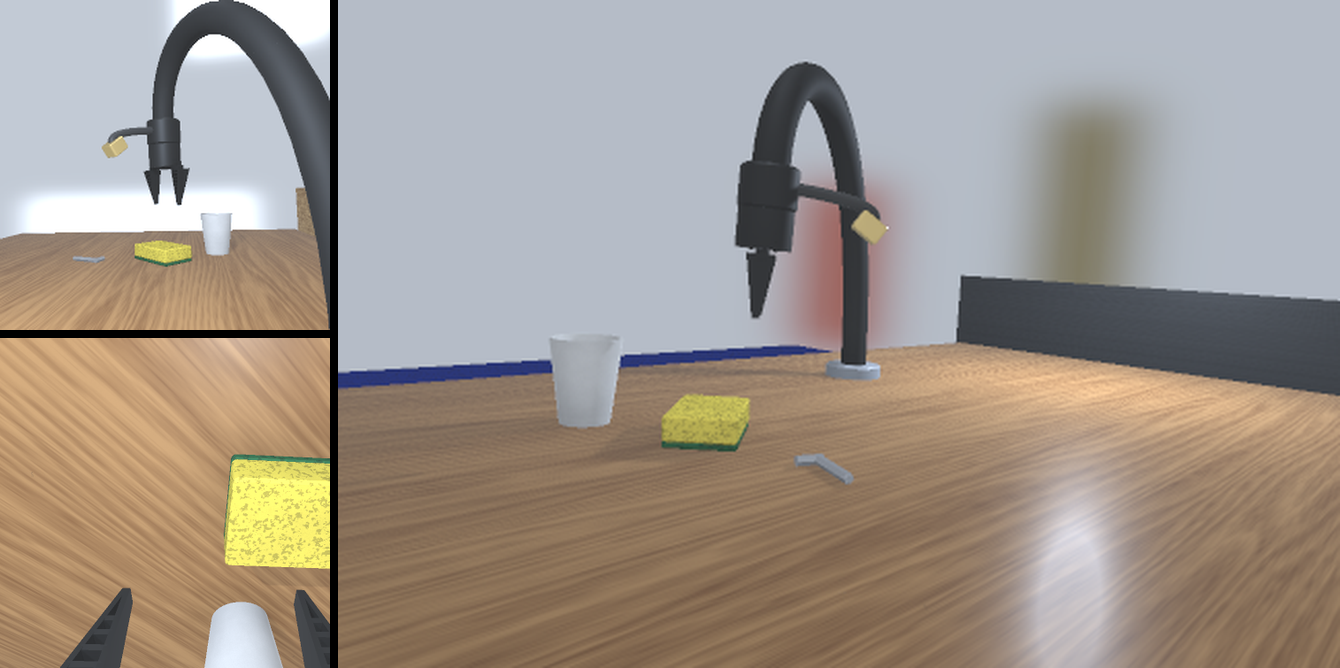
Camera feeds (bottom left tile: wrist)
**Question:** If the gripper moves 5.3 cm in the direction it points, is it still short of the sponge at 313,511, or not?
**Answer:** Yes

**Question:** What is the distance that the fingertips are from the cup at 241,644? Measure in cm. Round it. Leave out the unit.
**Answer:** 16

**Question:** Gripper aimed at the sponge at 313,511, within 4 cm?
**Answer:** No

